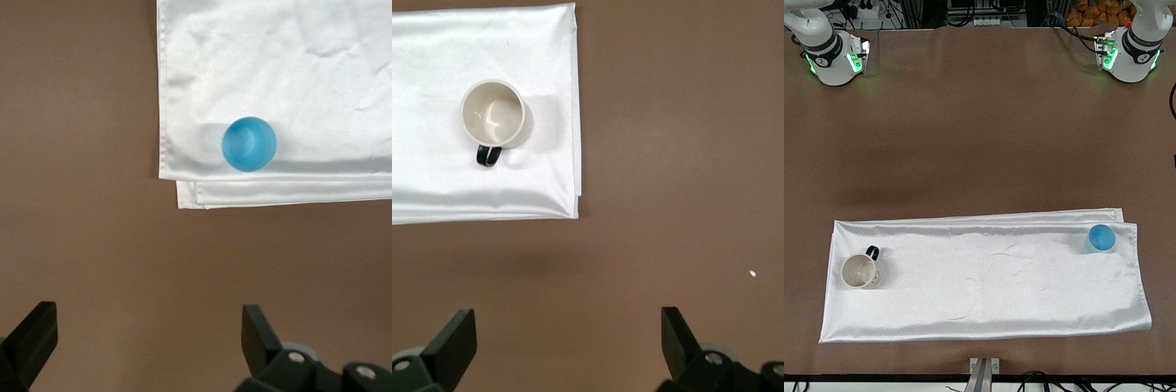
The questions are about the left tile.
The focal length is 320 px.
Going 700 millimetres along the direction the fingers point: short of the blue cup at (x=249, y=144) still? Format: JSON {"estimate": false}
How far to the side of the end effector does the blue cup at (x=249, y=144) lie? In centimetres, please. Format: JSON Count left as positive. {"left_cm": -12}
